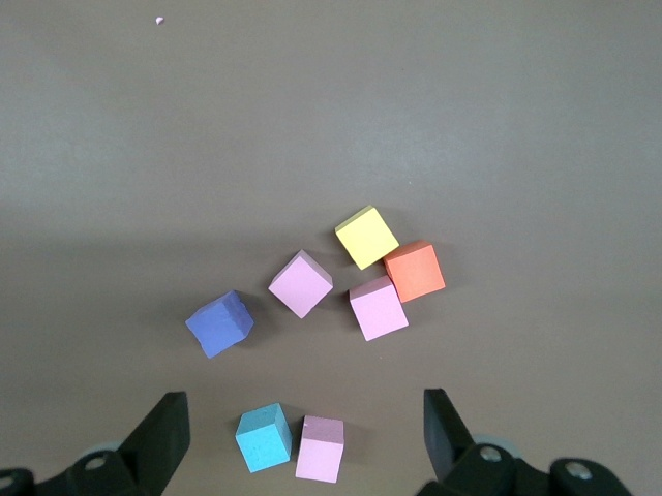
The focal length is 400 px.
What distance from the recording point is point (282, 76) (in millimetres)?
531

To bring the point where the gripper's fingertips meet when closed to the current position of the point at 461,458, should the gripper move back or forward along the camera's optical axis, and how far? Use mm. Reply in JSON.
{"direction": "back", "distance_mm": 57}

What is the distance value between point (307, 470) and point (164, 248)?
37.4 centimetres

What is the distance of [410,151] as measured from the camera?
1.789 feet

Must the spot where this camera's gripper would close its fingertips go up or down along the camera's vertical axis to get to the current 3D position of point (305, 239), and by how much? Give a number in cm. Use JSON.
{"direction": "up", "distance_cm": 7.4}

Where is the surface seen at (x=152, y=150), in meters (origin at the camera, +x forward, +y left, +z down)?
(0.545, 0.248, -0.136)

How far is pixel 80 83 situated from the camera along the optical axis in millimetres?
532

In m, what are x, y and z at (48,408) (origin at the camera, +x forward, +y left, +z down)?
(0.605, 0.435, 0.243)

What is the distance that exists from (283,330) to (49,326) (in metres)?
0.35

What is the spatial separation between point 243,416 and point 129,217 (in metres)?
0.33

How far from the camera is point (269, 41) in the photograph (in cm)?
52.4

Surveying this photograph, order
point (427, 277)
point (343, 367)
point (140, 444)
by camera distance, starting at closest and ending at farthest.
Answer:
point (140, 444) → point (427, 277) → point (343, 367)

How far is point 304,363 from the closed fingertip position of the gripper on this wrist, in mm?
444

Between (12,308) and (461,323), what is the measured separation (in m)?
0.66

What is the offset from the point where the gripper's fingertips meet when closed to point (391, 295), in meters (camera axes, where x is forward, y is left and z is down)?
(0.348, -0.085, -0.002)

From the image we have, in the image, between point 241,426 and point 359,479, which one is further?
point 359,479

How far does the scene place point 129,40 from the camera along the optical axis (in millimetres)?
523

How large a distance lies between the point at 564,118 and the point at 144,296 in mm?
637

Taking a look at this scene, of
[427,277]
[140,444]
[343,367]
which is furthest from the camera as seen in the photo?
[343,367]

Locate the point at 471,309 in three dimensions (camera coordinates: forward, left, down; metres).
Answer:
(0.579, -0.199, 0.087)

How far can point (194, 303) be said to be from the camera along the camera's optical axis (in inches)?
22.79

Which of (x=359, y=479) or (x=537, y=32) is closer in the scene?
(x=537, y=32)

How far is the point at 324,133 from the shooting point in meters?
0.54

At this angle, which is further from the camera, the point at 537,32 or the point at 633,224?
the point at 633,224

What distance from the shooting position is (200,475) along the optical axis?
0.62m

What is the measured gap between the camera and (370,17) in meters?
0.52

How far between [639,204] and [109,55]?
0.75m
